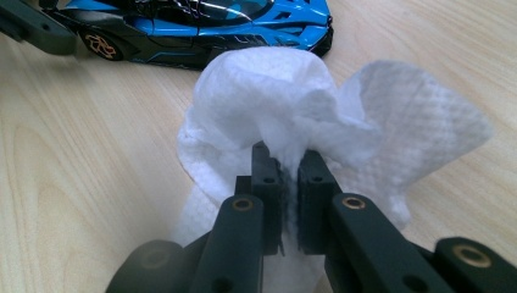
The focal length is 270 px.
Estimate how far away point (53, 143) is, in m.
0.134
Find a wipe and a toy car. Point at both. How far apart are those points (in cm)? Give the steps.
Wipe: pixel (388, 125), depth ~ 9.3 cm
Toy car: pixel (173, 33), depth ~ 12.9 cm
Difference across the image ~ 9.9 cm
Depth difference = 12.9 - 9.3 = 3.6 cm
Total distance = sqrt(difference across the image**2 + depth difference**2) = sqrt(9.9**2 + 3.6**2) = 10.5 cm
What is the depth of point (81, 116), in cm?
14.1
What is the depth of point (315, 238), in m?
0.074
